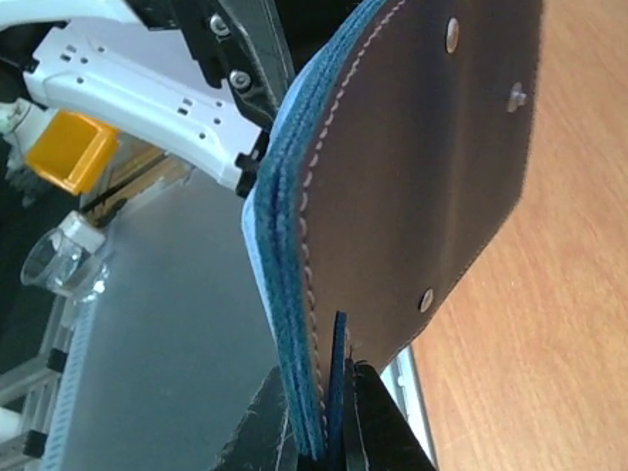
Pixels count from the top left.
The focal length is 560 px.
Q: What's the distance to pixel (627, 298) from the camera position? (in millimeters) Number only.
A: 381
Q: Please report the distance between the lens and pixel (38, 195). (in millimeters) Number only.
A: 3801
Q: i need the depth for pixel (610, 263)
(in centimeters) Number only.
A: 40.0
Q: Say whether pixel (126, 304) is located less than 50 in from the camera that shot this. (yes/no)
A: Yes.
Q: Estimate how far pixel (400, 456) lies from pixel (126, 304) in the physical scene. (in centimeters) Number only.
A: 75.6
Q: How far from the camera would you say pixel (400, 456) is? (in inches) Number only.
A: 2.5
